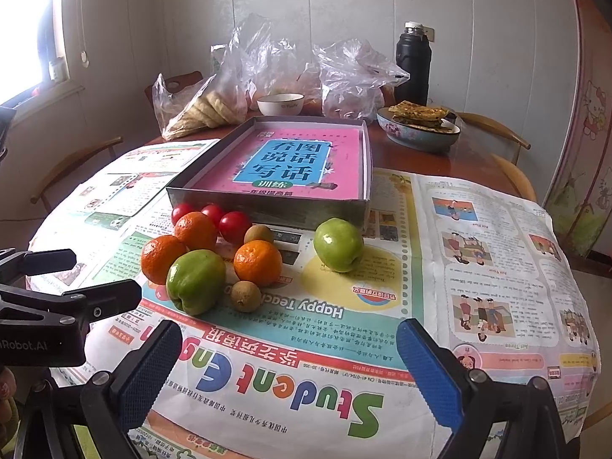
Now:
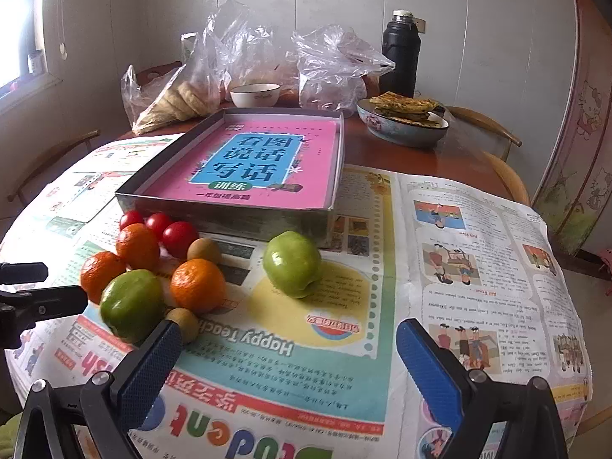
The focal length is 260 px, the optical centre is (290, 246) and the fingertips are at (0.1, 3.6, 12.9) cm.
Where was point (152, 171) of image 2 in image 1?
[196, 170]
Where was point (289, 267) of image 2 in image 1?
[339, 244]
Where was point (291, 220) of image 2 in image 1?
[333, 210]
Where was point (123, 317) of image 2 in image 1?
[193, 288]
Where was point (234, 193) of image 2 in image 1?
[277, 190]
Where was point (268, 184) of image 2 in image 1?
[307, 183]
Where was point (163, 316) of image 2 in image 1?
[225, 290]
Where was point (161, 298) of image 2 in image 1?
[224, 274]
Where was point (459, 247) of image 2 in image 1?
[473, 236]
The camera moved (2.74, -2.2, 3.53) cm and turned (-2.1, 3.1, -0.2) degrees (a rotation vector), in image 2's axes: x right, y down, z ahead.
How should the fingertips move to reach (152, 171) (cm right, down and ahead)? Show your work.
Match in image 1: (196, 170)
Lens distortion: too large to triangulate
Depth by eye ~ 28.3 cm
Right of the camera ~ -17.5 cm
Down from the camera ~ -9.4 cm
From the fingertips = (right, down, depth) - fingertips = (-17.5, -9.4, 28.3) - (0.1, 3.6, 12.9) = (-17.6, -13.0, 15.4) cm
Between the fingers? no
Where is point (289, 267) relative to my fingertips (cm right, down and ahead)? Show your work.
Match in image 1: (339, 244)
Lens distortion: small
Without the rotation = (339, 244) rotated by (2.1, -3.1, 0.2) degrees = (325, 235)
Parallax in x = 325 - 289 = 36 px
Pixels from centre = 325 - 290 = 35 px
Depth = (focal length * move right - pixels from centre * move ahead) / parallax = (260 * 2.74 - 35 * 3.53) / 36 = (712.4 - 123.55) / 36 = 588.85 / 36 = 16.4 cm
Right of the camera = (x - centre x) * depth / focal length = (289 - 290) * 16.4 / 260 = -0.1 cm
Down from the camera = (y - centre y) * depth / focal length = (267 - 246) * 16.4 / 260 = 1.3 cm
From the fingertips = (right, down, depth) - fingertips = (-0.1, 1.3, 16.4) - (0.1, 3.6, 12.9) = (-0.2, -2.3, 3.5) cm
Between the fingers? no
